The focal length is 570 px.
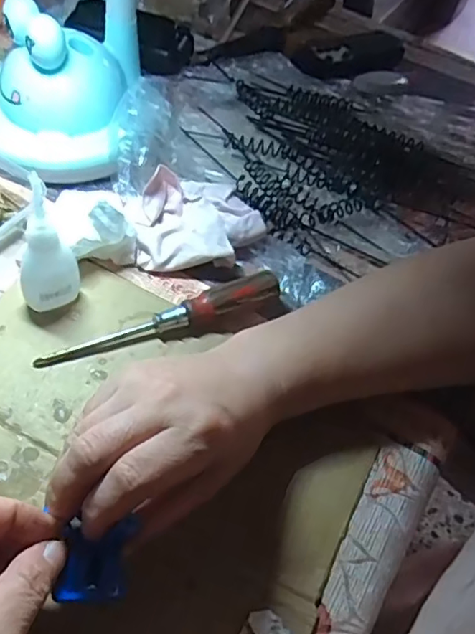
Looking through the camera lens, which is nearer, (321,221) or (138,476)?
(138,476)

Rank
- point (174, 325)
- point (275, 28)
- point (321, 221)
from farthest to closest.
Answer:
point (275, 28)
point (321, 221)
point (174, 325)

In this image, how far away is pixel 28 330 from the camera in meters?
0.336

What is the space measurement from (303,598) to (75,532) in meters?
0.117

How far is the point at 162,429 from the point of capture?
0.231 m

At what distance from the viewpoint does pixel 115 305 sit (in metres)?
0.356

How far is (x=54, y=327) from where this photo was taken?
34.2 centimetres

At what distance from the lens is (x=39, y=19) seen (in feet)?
1.246

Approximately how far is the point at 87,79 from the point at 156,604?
0.353 m

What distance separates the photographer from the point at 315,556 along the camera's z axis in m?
0.284

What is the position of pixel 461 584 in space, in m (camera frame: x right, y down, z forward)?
(0.103, 0.124, 0.263)

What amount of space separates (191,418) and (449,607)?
5.82 inches

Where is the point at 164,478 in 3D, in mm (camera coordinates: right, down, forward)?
(-29, 65, 220)

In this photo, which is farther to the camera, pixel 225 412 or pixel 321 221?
pixel 321 221

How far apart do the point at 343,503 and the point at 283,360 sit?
0.278ft

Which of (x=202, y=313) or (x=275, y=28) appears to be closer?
(x=202, y=313)

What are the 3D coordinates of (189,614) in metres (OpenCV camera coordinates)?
(-0.022, 0.138, 0.249)

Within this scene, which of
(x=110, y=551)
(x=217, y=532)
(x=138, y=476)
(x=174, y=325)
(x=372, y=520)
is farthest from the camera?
(x=174, y=325)

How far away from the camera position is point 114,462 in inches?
8.67

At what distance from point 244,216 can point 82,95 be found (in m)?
0.149

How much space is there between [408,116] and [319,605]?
43.1cm

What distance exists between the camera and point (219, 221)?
0.391m

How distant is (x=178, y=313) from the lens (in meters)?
0.345
